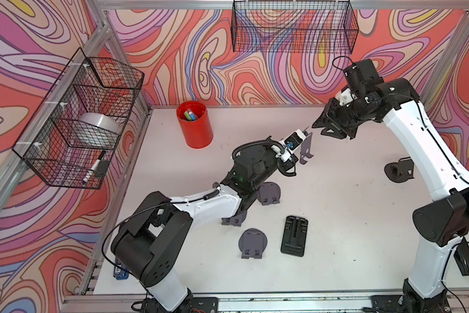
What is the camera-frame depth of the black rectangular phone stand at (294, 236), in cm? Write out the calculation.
True span ≈ 11.3 cm
Edges: (290, 255), (298, 216)
Apparent span = √((298 − 290)² + (255 − 216)²) = 40 px
Focal length ≈ 290 px
Distance from the camera = focal length × true span / apparent span = 290 × 11.3 / 40 = 81.9 cm
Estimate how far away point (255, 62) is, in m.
1.110
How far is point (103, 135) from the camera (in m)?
0.726
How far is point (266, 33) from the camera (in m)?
1.030
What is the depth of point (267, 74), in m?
1.156
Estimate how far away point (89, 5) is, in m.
0.890
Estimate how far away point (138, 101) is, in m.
1.200
